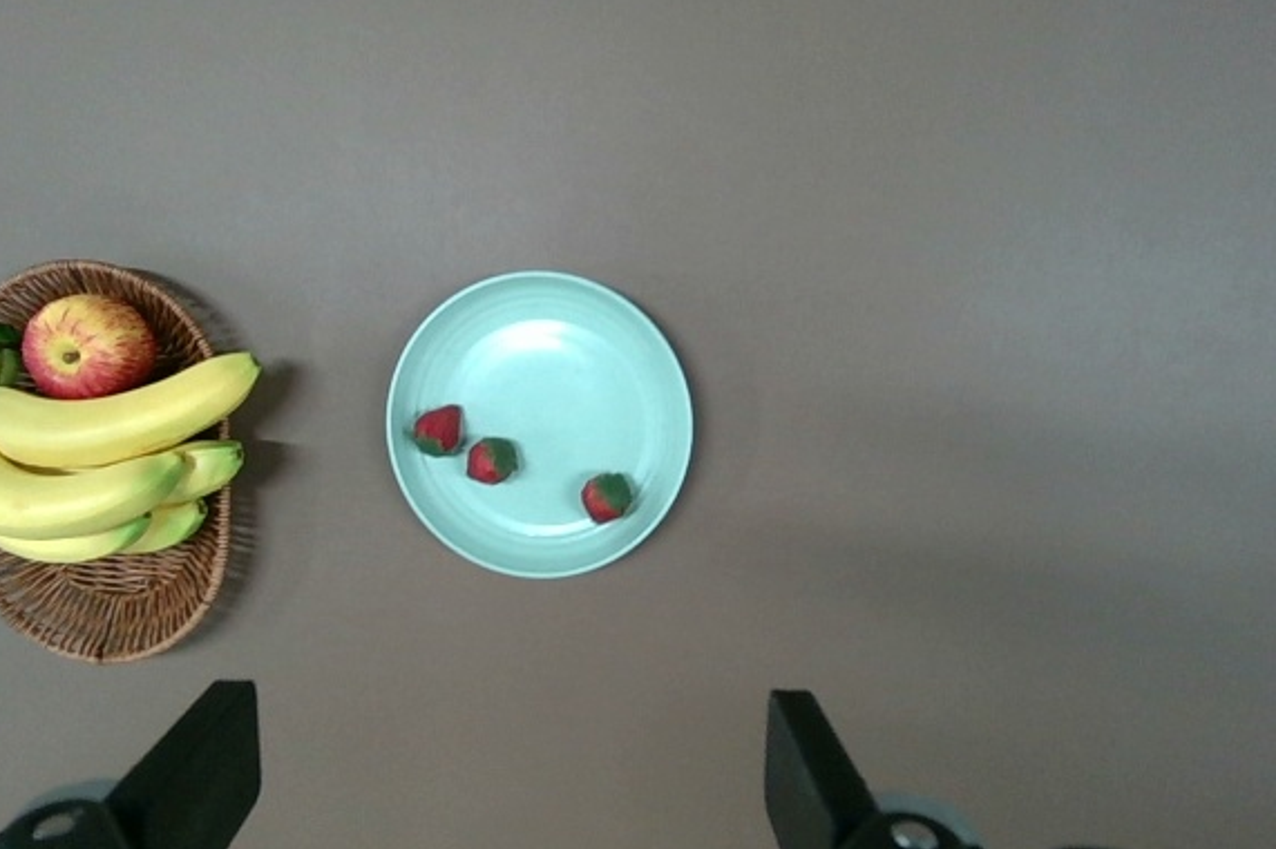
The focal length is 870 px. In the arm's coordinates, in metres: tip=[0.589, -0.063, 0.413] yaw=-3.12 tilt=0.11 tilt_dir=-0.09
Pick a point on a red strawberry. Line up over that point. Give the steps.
Red strawberry: at (608, 497)
Going straight down, the gripper lands at: (622, 457)
Gap right in the image ≈ -0.008 m
Gap up in the image ≈ -0.022 m
Image right, in the arm's axes = (cos(yaw), sin(yaw)) = (cos(-3.12), sin(-3.12)) = (-1.000, -0.022)
Image up, in the arm's axes = (-sin(yaw), cos(yaw)) = (0.022, -1.000)
Move = gap right × image right + gap up × image up = -0.008 × (-1.000, -0.022) + (-0.022) × (0.022, -1.000) = (0.008, 0.022) m
Goal = tip + move = (0.589, -0.063) + (0.008, 0.022) = (0.597, -0.041) m
Distance to move = √(0.008² + 0.022²) = 0.023 m
Lined up already (within 0.02 m)? 0.023 ≥ 0.02, so no
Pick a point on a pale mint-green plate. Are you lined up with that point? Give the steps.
Pale mint-green plate: at (553, 367)
Going straight down, the gripper lands at: (622, 457)
Gap right in the image ≈ -0.045 m
Gap up in the image ≈ 0.061 m
Image right, in the arm's axes = (cos(yaw), sin(yaw)) = (cos(-3.12), sin(-3.12)) = (-1.000, -0.022)
Image up, in the arm's axes = (-sin(yaw), cos(yaw)) = (0.022, -1.000)
Move = gap right × image right + gap up × image up = -0.045 × (-1.000, -0.022) + 0.061 × (0.022, -1.000) = (0.046, -0.060) m
Goal = tip + move = (0.589, -0.063) + (0.046, -0.060) = (0.635, -0.123) m
Distance to move = √(0.046² + (-0.060)²) = 0.076 m
Lined up (within 0.02 m)? 0.076 ≥ 0.02, so no
